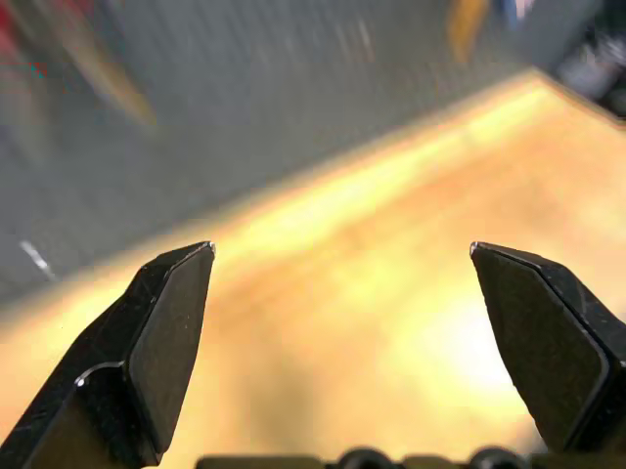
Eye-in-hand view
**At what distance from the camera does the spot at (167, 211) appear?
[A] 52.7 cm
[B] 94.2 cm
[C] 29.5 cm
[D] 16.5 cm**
C

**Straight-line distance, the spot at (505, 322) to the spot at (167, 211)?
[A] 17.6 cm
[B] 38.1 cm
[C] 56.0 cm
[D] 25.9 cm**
D

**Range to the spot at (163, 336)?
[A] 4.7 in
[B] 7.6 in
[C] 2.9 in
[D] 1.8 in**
C

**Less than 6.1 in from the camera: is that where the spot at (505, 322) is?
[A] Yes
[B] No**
A

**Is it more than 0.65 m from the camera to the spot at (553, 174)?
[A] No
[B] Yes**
A

